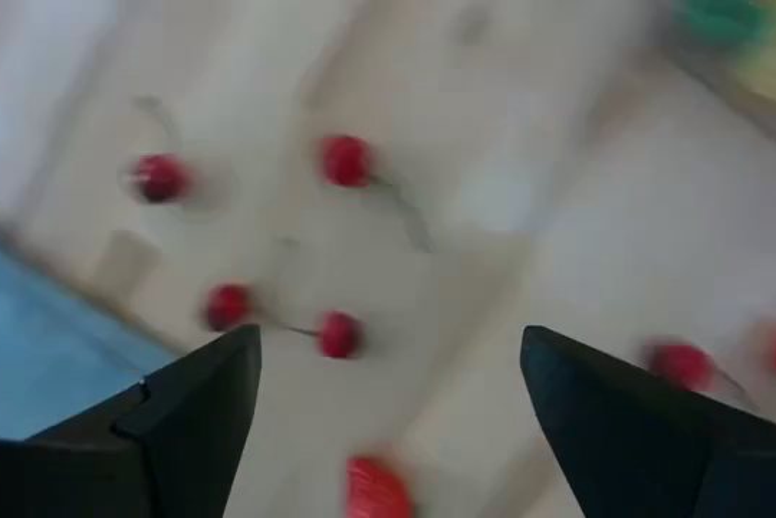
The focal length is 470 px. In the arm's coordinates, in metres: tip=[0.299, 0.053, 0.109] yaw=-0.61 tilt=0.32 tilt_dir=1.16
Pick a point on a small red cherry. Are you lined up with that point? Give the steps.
Small red cherry: pixel (344, 148)
Where the gripper would land: (388, 295)
Offset right in the image ≈ -0.018 m
Offset up in the image ≈ 0.063 m
Image right, in the arm's axes = (cos(yaw), sin(yaw)) = (cos(-0.61), sin(-0.61)) = (0.820, -0.573)
Image up, in the arm's axes = (-sin(yaw), cos(yaw)) = (0.573, 0.820)
Move = offset right × image right + offset up × image up = -0.018 × (0.820, -0.573) + 0.063 × (0.573, 0.820) = (0.021, 0.062) m
Target = tip + move = (0.299, 0.053) + (0.021, 0.062) = (0.320, 0.115) m
Distance to move = √(0.021² + 0.062²) = 0.065 m
Lined up (within 0.02 m)? 0.065 ≥ 0.02, so no
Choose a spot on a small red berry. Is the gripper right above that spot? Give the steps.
Small red berry: pixel (680, 361)
Where the gripper would land: (388, 295)
Offset right in the image ≈ 0.121 m
Offset up in the image ≈ -0.025 m
Image right, in the arm's axes = (cos(yaw), sin(yaw)) = (cos(-0.61), sin(-0.61)) = (0.820, -0.573)
Image up, in the arm's axes = (-sin(yaw), cos(yaw)) = (0.573, 0.820)
Move = offset right × image right + offset up × image up = 0.121 × (0.820, -0.573) + (-0.025) × (0.573, 0.820) = (0.085, -0.090) m
Target = tip + move = (0.299, 0.053) + (0.085, -0.090) = (0.384, -0.037) m
Distance to move = √(0.085² + (-0.090)²) = 0.124 m
Lined up (within 0.02 m)? 0.124 ≥ 0.02, so no
